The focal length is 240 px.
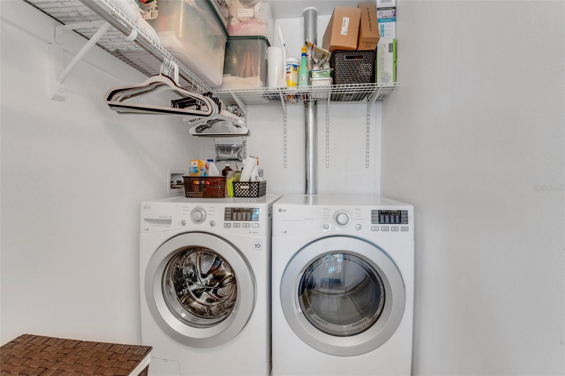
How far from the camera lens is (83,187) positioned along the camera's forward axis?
1103 mm

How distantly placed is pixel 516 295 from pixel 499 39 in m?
0.77

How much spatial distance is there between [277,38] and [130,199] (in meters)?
1.70

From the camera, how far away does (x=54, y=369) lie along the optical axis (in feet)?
2.26

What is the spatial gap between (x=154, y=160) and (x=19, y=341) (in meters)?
1.02

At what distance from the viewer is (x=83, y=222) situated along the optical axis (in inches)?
43.4

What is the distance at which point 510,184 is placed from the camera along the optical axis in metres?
0.71

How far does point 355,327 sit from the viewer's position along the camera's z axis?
125 cm

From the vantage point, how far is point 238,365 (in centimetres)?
124

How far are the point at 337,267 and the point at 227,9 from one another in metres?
1.86

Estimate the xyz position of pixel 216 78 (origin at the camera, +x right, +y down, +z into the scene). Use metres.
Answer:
(-0.43, -0.71, 1.56)

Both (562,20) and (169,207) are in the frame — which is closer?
(562,20)

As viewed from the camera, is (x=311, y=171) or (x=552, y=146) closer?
(x=552, y=146)

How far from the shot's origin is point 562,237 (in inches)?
22.6

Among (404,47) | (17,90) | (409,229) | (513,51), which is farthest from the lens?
(404,47)

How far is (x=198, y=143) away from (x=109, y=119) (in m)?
0.92

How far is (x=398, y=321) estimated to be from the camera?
46.7 inches

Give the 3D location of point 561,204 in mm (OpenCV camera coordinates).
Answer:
(663, 40, 575)

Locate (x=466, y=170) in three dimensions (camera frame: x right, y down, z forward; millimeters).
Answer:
(691, -64, 909)

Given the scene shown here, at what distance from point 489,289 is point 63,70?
5.93 feet

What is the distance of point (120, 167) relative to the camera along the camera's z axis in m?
1.30

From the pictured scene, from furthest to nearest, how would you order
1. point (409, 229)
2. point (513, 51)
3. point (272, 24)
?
point (272, 24)
point (409, 229)
point (513, 51)
